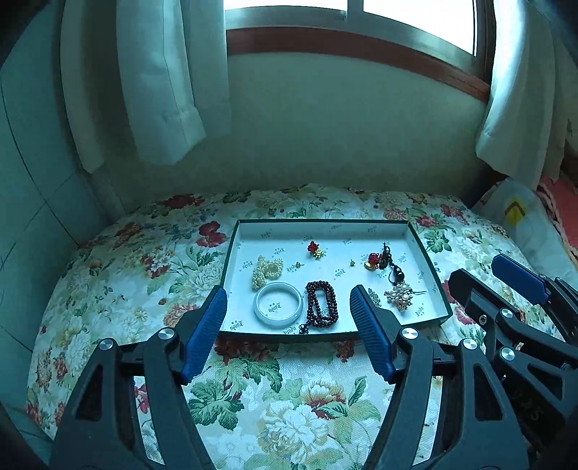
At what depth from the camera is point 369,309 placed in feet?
0.316

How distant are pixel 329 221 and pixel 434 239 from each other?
0.797 feet

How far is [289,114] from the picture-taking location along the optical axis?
48.6cm

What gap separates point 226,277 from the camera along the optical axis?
0.311 meters

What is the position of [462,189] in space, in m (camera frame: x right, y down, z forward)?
(0.651, -0.165, 0.634)

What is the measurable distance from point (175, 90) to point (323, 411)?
512mm

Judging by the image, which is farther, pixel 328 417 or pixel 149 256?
pixel 149 256

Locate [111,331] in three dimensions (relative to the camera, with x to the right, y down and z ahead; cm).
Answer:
(-28.3, 15.7, 24.4)

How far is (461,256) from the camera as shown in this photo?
0.365 m

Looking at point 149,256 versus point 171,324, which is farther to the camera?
point 149,256

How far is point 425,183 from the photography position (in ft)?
2.031

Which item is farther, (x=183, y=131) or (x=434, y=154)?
(x=434, y=154)

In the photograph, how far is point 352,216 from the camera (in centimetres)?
45.8

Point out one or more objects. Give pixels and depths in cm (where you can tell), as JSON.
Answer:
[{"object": "white bag", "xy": [520, 217]}, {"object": "dark red bead string", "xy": [321, 307]}, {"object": "floral cloth", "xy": [289, 398], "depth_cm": 20.7}, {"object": "pearl brooch", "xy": [399, 295], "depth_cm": 29.2}, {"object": "black corded pendant", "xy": [388, 260], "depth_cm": 35.6}, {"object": "pale bangle", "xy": [279, 306]}]

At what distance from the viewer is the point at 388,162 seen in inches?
22.59

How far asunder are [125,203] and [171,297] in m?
0.528

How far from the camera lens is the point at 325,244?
392 millimetres

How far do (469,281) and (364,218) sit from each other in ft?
1.261
